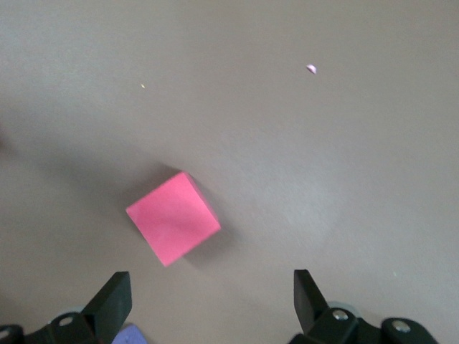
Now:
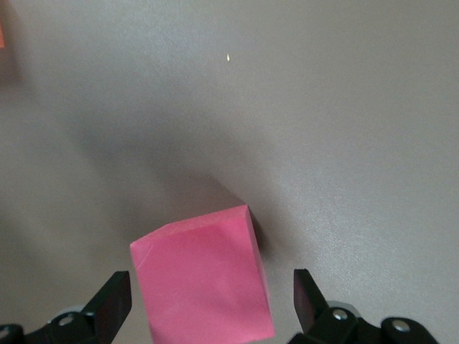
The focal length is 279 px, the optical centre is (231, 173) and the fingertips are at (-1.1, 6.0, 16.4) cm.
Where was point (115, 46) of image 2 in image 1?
[63, 100]
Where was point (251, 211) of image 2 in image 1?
[191, 176]
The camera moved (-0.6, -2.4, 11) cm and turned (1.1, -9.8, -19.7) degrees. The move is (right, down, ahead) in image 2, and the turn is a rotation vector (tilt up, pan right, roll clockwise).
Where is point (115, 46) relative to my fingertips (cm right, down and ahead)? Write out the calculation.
Same point in image 1: (63, 100)
Lens distortion: small
Corrected for the turn = (63, 100) rotated by (-1.1, 9.8, 19.7) degrees = (152, 70)
Shift in x = 152 - 115 = 37 px
Pixels from centre = 152 - 231 = -79 px
Depth = (focal length · move right - pixels from centre · move ahead) / shift = (279 · (-0.6) - (-79) · 11) / 37 = (-167.4 - (-869)) / 37 = 701.6 / 37 = 19.0 cm
Right of the camera = (x - centre x) · depth / focal length = (115 - 231) · 19.0 / 279 = -7.9 cm
Down from the camera = (y - centre y) · depth / focal length = (46 - 173) · 19.0 / 279 = -8.6 cm
Offset = (right, down, depth) - fingertips = (-7.9, -8.6, 19.0) - (-1.1, 6.0, 16.4) = (-6.8, -14.6, 2.6) cm
Is that point where the fingertips would close? no
